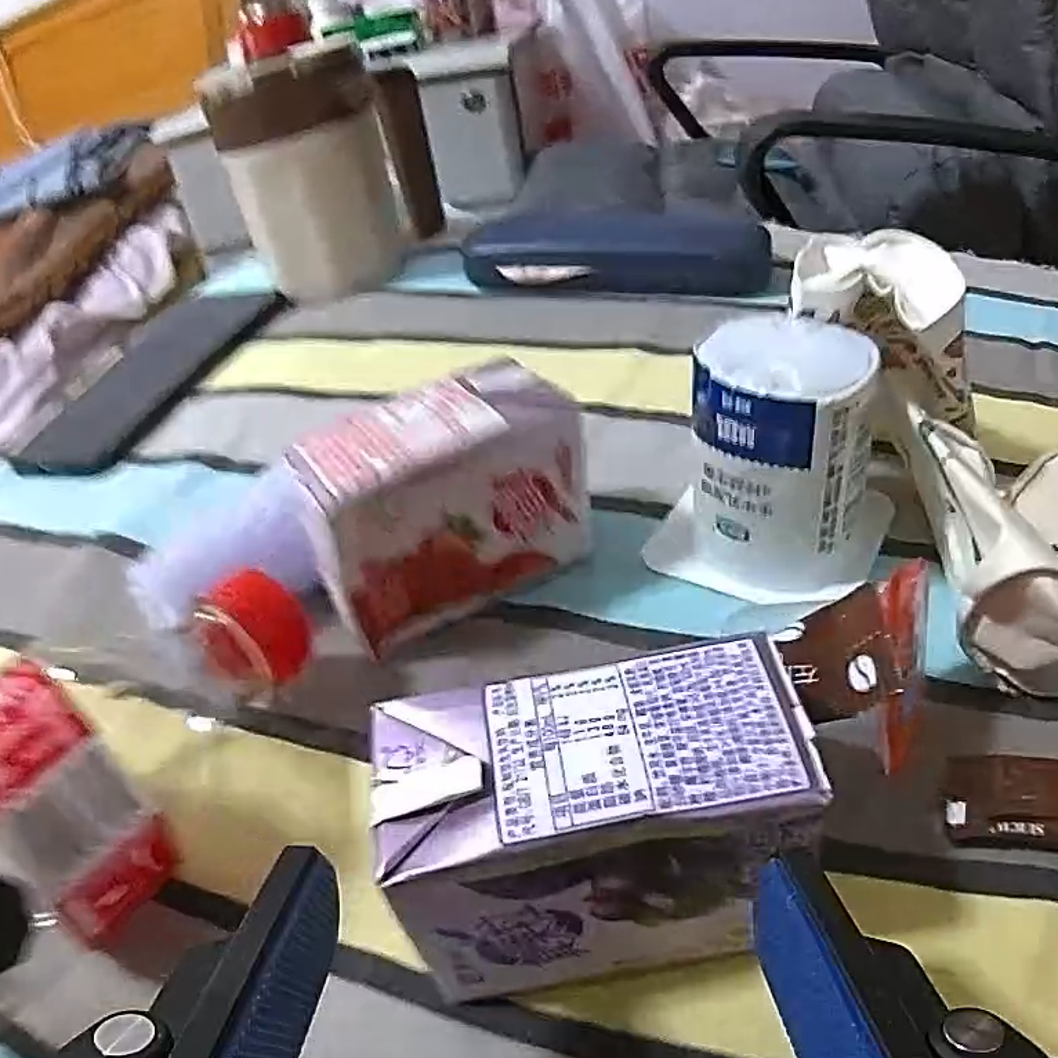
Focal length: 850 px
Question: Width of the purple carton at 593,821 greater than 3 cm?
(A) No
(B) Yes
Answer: B

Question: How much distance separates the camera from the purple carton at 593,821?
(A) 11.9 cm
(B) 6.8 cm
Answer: A

